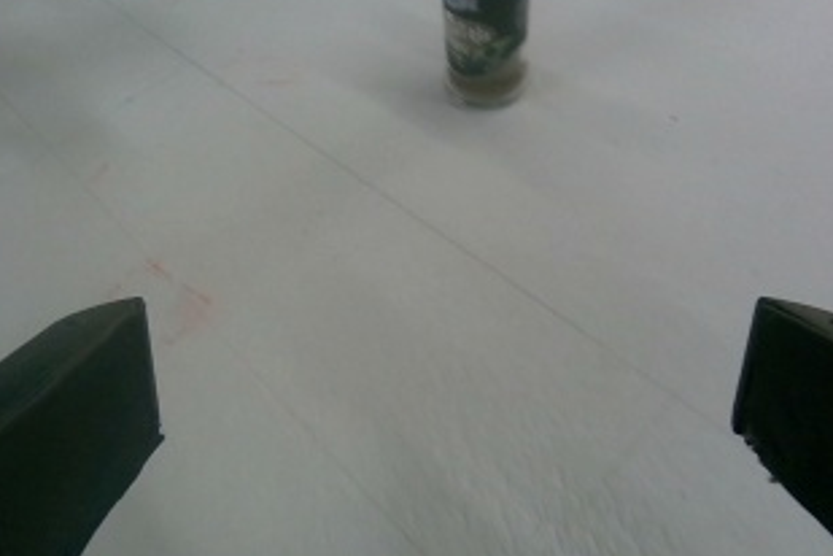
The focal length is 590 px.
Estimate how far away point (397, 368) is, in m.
0.212
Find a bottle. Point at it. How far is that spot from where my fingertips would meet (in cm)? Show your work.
Where the fingertips would meet: pixel (436, 317), depth ≈ 11.2 cm
Bottle: pixel (483, 33), depth ≈ 24.8 cm
Ahead = object depth − fingertip depth = 24.8 − 11.2 = 13.6 cm
Right of the fingertips ≈ 3.1 cm
Down from the fingertips ≈ -11.2 cm
Total distance = √(ahead² + right² + down²) = √(13.6² + 3.1² + (-11.2)²) = 17.9 cm
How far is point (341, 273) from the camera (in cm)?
23.9
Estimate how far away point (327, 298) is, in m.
0.233
